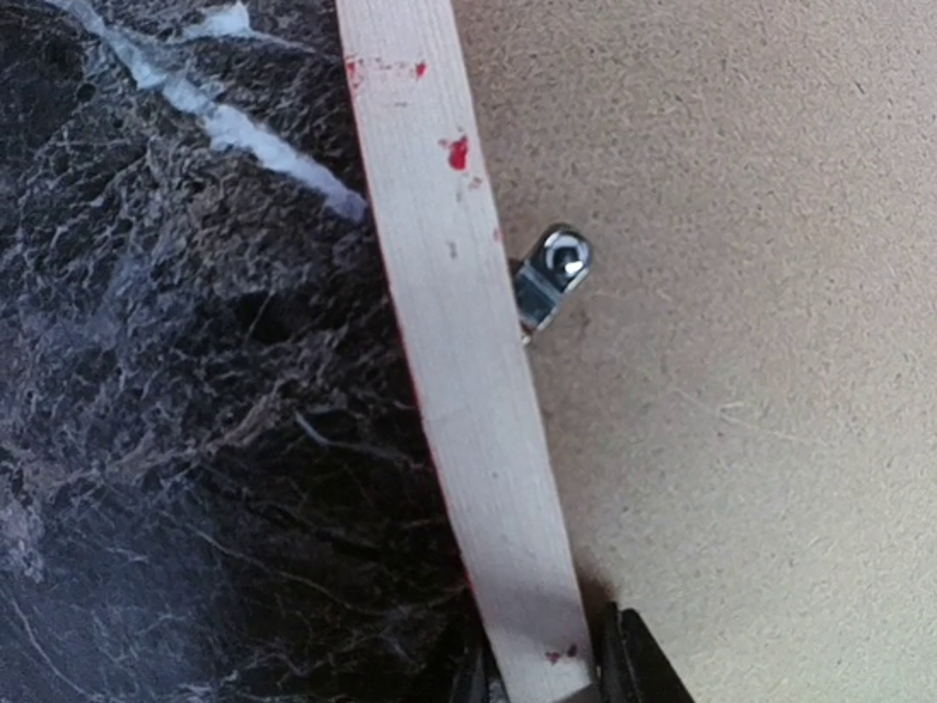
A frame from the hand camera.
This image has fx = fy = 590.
(1) How far in front of the tool tip does the small metal clip sit along the tool axis, ignoring sideways offset?
1. 25 mm
2. 45 mm
Solution: 1.
(2) Is my end effector aligned on the small metal clip inside 36 mm?
1. No
2. Yes
Solution: 1.
